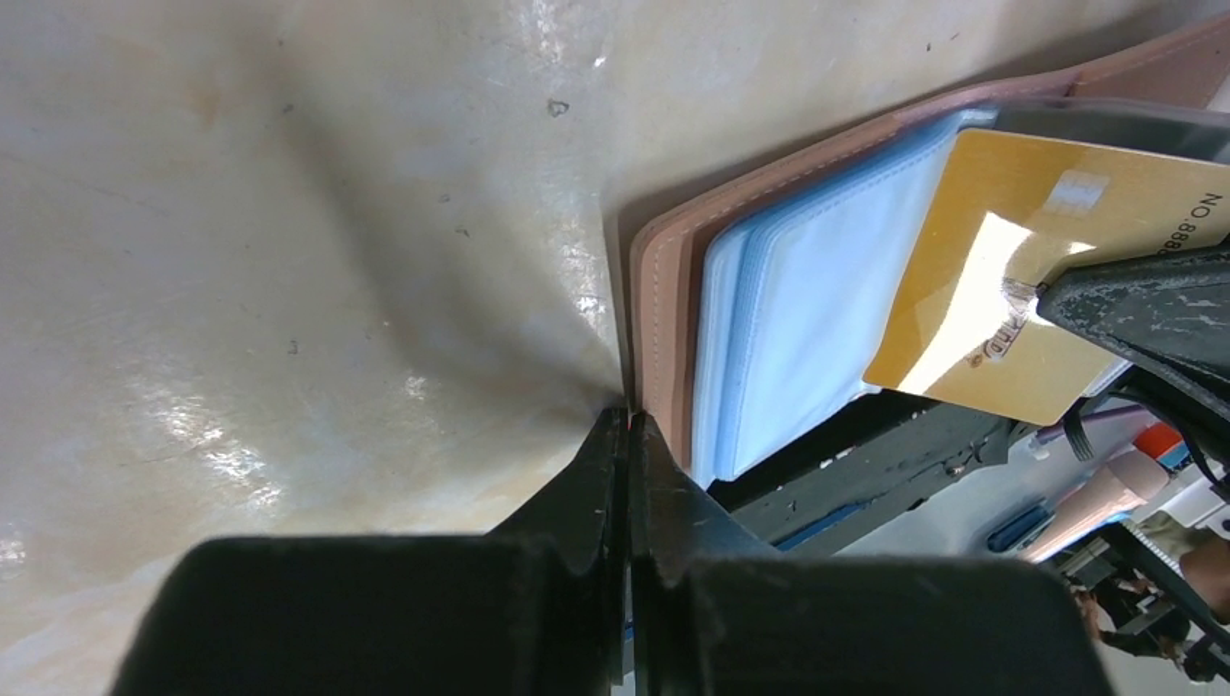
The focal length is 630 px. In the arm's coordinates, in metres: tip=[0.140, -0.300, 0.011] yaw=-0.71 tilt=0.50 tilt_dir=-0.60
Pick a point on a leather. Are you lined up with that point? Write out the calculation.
Leather: at (1168, 71)
Spot straight below the gripper: (621, 423)
Offset right in the image ≈ 0.137 m
Offset up in the image ≈ 0.062 m
Image right, in the arm's axes = (cos(yaw), sin(yaw)) = (cos(-0.71), sin(-0.71)) = (0.758, -0.652)
Image up, in the arm's axes = (-sin(yaw), cos(yaw)) = (0.652, 0.758)
Move = offset right × image right + offset up × image up = 0.137 × (0.758, -0.652) + 0.062 × (0.652, 0.758) = (0.144, -0.042) m
New position = tip + move = (0.140, -0.300) + (0.144, -0.042) = (0.284, -0.342) m
Distance to move = √(0.144² + (-0.042)²) = 0.150 m
Lined up (within 0.02 m)? 0.150 ≥ 0.02, so no
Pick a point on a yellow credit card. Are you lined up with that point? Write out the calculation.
Yellow credit card: at (1047, 206)
Spot straight below the gripper: (621, 423)
Offset right in the image ≈ 0.091 m
Offset up in the image ≈ 0.046 m
Image right, in the arm's axes = (cos(yaw), sin(yaw)) = (cos(-0.71), sin(-0.71)) = (0.758, -0.652)
Image up, in the arm's axes = (-sin(yaw), cos(yaw)) = (0.652, 0.758)
Move = offset right × image right + offset up × image up = 0.091 × (0.758, -0.652) + 0.046 × (0.652, 0.758) = (0.099, -0.024) m
New position = tip + move = (0.140, -0.300) + (0.099, -0.024) = (0.239, -0.324) m
Distance to move = √(0.099² + (-0.024)²) = 0.102 m
Lined up (within 0.02 m)? 0.102 ≥ 0.02, so no
